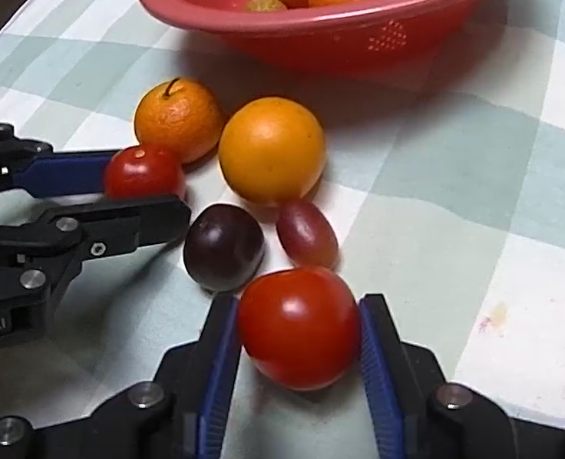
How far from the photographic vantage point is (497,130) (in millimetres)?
166

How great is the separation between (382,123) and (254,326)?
108mm

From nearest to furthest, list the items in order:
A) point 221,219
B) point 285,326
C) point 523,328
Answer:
point 285,326
point 523,328
point 221,219

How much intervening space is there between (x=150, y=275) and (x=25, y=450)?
0.112 meters

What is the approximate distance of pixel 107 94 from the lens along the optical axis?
0.245 meters

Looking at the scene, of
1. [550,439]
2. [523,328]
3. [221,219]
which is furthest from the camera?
[221,219]

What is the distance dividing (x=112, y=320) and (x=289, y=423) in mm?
79

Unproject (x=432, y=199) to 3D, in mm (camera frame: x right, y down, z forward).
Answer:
(53, -10, 160)

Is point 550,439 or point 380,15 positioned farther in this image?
point 380,15

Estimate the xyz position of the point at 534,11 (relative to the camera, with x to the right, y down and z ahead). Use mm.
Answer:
(127, -107, 193)

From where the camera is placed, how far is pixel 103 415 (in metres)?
0.077

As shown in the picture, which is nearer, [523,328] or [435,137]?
[523,328]

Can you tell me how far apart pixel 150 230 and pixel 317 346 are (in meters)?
0.083

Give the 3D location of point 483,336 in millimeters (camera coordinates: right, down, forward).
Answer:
(61, 34, 132)

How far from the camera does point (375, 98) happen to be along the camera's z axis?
19.1 centimetres

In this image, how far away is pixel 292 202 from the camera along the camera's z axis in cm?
15.6

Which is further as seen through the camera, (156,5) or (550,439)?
(156,5)

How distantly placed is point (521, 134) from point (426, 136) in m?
0.038

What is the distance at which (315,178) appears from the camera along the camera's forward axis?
0.510 ft

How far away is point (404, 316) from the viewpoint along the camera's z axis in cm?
14.3

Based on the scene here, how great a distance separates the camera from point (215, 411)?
0.285ft

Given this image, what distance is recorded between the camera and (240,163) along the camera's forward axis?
0.153m

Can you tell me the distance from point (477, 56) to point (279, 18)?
0.327ft
